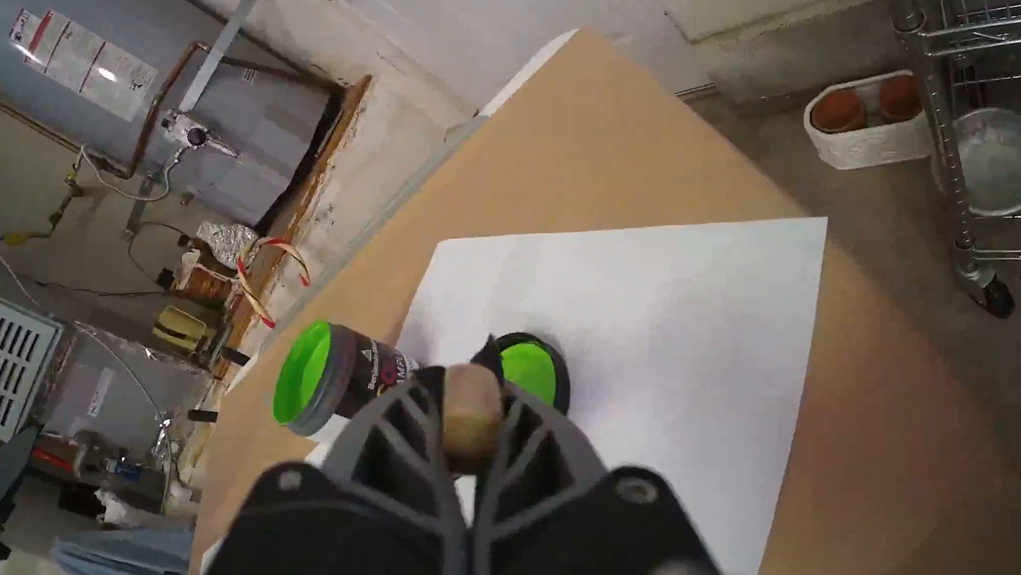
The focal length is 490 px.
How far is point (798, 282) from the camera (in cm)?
17.8
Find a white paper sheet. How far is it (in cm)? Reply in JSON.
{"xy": [680, 329], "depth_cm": 20.7}
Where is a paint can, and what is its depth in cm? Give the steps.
Pixel: (337, 368)
Edges: (314, 433), (365, 336)
Apparent span = sqrt((365 - 314)^2 + (433 - 336)^2) = 110 px
Physical span: about 6.4 cm
Distance from the camera = focal length * physical span / apparent span = 490 * 6.4 / 110 = 28.5 cm
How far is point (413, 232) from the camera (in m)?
0.448
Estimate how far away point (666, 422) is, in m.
0.192
